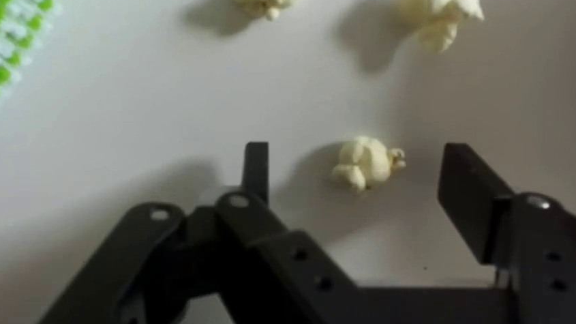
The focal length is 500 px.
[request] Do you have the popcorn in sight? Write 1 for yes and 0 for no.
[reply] 1
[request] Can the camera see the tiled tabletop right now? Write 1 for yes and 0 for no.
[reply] 0
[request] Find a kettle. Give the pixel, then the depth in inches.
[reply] Kettle not found
